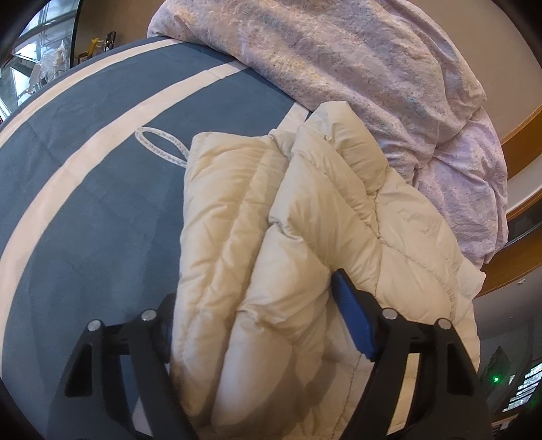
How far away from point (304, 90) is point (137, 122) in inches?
9.74

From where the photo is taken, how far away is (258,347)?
0.07 metres

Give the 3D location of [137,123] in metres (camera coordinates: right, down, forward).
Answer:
(-0.115, -0.084, 0.140)

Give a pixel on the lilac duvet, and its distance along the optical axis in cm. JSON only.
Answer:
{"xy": [338, 61], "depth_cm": 24.6}

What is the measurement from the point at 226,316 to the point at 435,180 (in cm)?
50.4

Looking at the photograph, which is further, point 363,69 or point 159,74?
point 363,69

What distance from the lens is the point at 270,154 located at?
13.8 centimetres

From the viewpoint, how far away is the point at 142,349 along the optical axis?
0.170 feet

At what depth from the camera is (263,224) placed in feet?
0.36

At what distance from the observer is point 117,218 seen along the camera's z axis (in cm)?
10.7

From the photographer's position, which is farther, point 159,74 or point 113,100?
point 159,74

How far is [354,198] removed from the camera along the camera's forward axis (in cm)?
14.4

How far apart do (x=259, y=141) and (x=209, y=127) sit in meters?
0.07

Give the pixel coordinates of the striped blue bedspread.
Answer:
(84, 202)

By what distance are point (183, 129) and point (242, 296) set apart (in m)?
0.15

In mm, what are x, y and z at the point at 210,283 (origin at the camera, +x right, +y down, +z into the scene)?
(-26, 27, 84)

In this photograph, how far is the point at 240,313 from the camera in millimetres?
81

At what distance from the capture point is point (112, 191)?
11.1 cm
